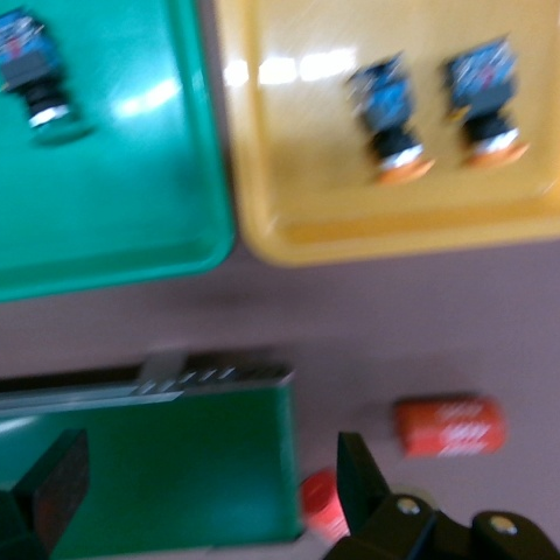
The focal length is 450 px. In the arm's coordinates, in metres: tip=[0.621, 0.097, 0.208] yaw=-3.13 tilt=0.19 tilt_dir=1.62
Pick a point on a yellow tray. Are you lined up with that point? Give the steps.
Yellow tray: at (315, 207)
Going straight down, the gripper lands at: (228, 275)
Gap right in the image: about 0.068 m
Gap up in the image: about 0.055 m
Image right, in the arm's axes = (cos(yaw), sin(yaw)) = (cos(-3.13), sin(-3.13)) = (-1.000, -0.012)
Image up, in the arm's axes = (-sin(yaw), cos(yaw)) = (0.012, -1.000)
Move = gap right * image right + gap up * image up = 0.068 * (-1.000, -0.012) + 0.055 * (0.012, -1.000) = (-0.067, -0.056) m
New position = tip + move = (0.621, 0.097) + (-0.067, -0.056) = (0.554, 0.041) m
Distance to move = sqrt((-0.067)^2 + (-0.056)^2) = 0.087 m
Lined up (within 0.02 m)? 0.087 >= 0.02, so no
